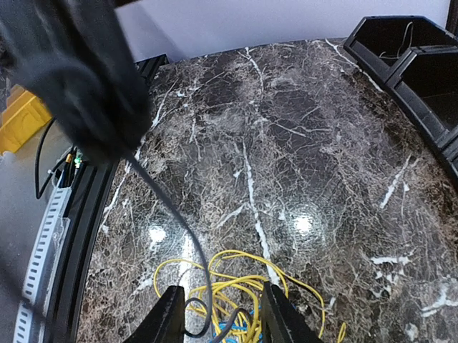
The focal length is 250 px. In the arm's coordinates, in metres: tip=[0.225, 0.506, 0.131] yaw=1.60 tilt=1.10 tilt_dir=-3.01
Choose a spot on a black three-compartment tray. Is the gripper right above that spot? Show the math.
Black three-compartment tray: pixel (406, 53)
Where the gripper would land: (249, 313)
Error right in the image: about 0.231 m
Error up in the image: about 0.240 m
Image right, in the arm's axes = (cos(yaw), sin(yaw)) = (cos(1.60), sin(1.60)) = (-0.029, 1.000)
Image up, in the arm's axes = (-sin(yaw), cos(yaw)) = (-1.000, -0.029)
Move = error right * image right + error up * image up = 0.231 * (-0.029, 1.000) + 0.240 * (-1.000, -0.029) = (-0.247, 0.224) m
Goal = tip + move = (0.225, 0.506) + (-0.247, 0.224) = (-0.022, 0.730) m
Length of the move = sqrt((-0.247)^2 + 0.224^2) = 0.333 m
Lined up (within 0.02 m)? 0.333 >= 0.02, so no
